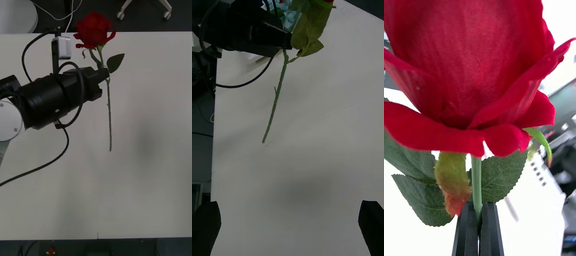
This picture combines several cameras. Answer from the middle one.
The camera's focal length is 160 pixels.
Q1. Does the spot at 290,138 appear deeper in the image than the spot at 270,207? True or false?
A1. true

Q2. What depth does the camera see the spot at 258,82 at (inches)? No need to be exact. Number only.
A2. 25

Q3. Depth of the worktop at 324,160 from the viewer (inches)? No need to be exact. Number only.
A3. 15

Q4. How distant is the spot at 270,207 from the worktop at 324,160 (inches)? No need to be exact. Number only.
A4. 7

